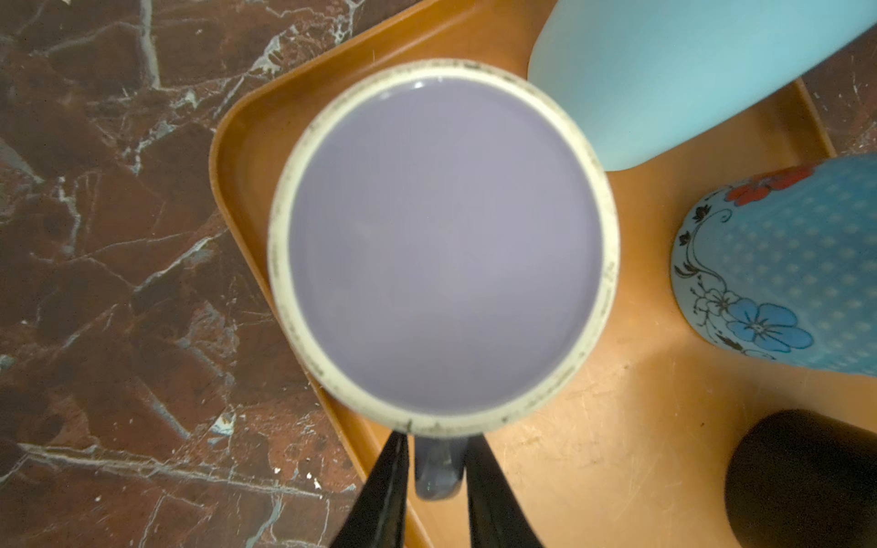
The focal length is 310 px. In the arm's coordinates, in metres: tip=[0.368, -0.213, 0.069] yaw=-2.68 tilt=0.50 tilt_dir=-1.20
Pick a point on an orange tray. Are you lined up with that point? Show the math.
Orange tray: at (613, 463)
Going straight down, the gripper lands at: (434, 450)
Gap right in the picture ≈ 0.095 m
Gap up in the picture ≈ -0.038 m
Picture right, in the arm's axes = (cos(yaw), sin(yaw)) = (cos(-2.68), sin(-2.68)) = (-0.895, -0.445)
Picture up, in the arm's axes = (-sin(yaw), cos(yaw)) = (0.445, -0.895)
Move = gap right × picture right + gap up × picture up = 0.095 × (-0.895, -0.445) + (-0.038) × (0.445, -0.895) = (-0.102, -0.008) m
Target = tip + move = (0.368, -0.213) + (-0.102, -0.008) = (0.266, -0.221) m
Distance to move = √((-0.102)² + (-0.008)²) = 0.102 m
Lined up (within 0.02 m)? 0.102 ≥ 0.02, so no
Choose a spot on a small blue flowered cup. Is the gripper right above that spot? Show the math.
Small blue flowered cup: at (774, 246)
Going straight down, the gripper lands at: (434, 450)
Gap right in the picture ≈ 0.128 m
Gap up in the picture ≈ 0.060 m
Picture right, in the arm's axes = (cos(yaw), sin(yaw)) = (cos(-2.68), sin(-2.68)) = (-0.895, -0.445)
Picture up, in the arm's axes = (-sin(yaw), cos(yaw)) = (0.445, -0.895)
Move = gap right × picture right + gap up × picture up = 0.128 × (-0.895, -0.445) + 0.060 × (0.445, -0.895) = (-0.088, -0.111) m
Target = tip + move = (0.368, -0.213) + (-0.088, -0.111) = (0.280, -0.324) m
Distance to move = √((-0.088)² + (-0.111)²) = 0.142 m
Lined up (within 0.02 m)? 0.142 ≥ 0.02, so no
